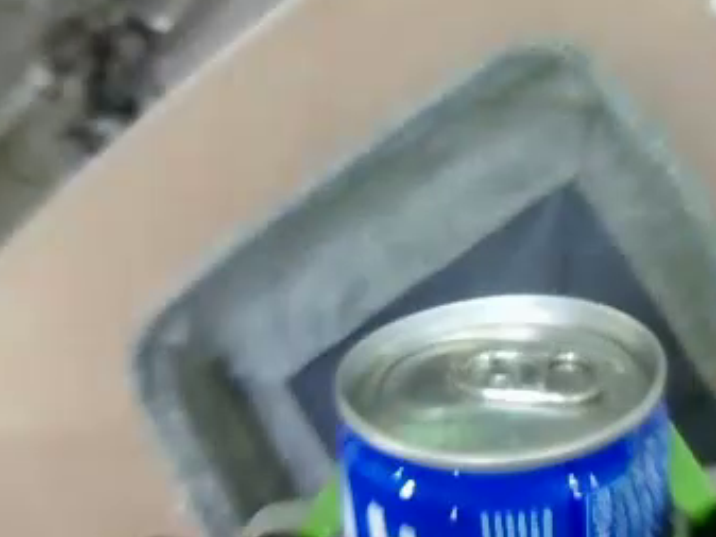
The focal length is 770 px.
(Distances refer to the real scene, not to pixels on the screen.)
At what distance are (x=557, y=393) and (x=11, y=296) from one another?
0.415 metres

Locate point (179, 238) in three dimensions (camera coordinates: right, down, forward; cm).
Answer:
(-9.5, -1.5, 40.0)

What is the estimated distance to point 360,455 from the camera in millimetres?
112

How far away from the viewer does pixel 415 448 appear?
4.16 inches

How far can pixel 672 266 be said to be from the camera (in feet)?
0.967

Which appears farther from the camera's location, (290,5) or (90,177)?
(90,177)

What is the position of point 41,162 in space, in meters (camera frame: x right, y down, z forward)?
(-0.698, -0.222, 1.585)

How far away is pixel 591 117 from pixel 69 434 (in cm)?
33.6

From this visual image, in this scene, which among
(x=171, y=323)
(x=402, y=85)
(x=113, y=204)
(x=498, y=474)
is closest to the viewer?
(x=498, y=474)

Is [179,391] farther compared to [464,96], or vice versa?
[179,391]

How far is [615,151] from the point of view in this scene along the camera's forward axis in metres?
0.301

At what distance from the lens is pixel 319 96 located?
0.372 meters

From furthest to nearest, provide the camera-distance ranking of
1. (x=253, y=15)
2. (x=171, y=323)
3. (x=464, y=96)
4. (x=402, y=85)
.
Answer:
(x=253, y=15), (x=402, y=85), (x=171, y=323), (x=464, y=96)

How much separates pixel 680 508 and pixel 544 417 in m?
0.027

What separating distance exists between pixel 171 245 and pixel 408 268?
138 millimetres

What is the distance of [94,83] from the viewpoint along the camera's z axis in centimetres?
153.8

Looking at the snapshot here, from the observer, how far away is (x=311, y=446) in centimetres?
35.5

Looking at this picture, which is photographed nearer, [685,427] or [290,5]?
[685,427]

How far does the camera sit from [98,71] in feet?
5.039

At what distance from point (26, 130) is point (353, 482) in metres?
1.705

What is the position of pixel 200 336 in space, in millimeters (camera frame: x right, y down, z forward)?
(-69, 30, 334)

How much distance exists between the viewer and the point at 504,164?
0.319 meters

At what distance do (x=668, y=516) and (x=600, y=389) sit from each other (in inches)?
0.93
